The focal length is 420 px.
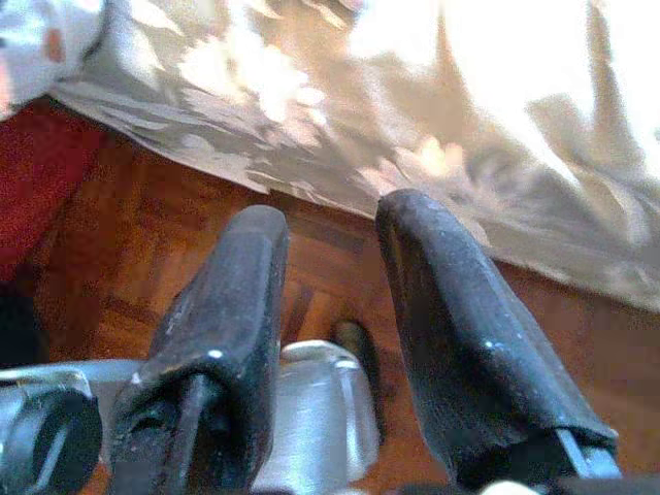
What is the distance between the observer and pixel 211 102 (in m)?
0.32

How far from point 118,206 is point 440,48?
687 millimetres

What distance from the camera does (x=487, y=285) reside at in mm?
62

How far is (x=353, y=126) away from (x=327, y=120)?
19 millimetres

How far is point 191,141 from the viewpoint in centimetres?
44.9

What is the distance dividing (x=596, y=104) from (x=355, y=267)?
0.47 m

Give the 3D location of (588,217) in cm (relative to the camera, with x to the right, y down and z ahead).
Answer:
(20.5, -2.1, 31.5)

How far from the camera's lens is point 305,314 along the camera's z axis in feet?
2.29

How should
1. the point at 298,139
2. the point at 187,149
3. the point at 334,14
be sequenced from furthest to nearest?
1. the point at 187,149
2. the point at 298,139
3. the point at 334,14

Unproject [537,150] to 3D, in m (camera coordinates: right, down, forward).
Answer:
(0.141, -0.062, 0.267)

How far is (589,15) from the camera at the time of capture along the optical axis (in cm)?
23.4

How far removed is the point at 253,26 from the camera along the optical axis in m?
0.27

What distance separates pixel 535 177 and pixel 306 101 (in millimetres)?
170

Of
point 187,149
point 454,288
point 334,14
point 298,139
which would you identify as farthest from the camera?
point 187,149

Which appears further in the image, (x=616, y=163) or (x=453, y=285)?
(x=616, y=163)

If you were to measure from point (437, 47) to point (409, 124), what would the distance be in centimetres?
5.0

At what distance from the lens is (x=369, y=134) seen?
0.976 ft

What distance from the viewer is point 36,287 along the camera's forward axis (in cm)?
80.4

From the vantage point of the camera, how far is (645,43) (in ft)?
0.77

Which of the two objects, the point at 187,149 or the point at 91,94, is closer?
the point at 91,94

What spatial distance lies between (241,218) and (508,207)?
310mm

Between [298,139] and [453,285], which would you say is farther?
[298,139]

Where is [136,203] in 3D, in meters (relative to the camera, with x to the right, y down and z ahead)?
(-0.344, -0.074, 0.756)
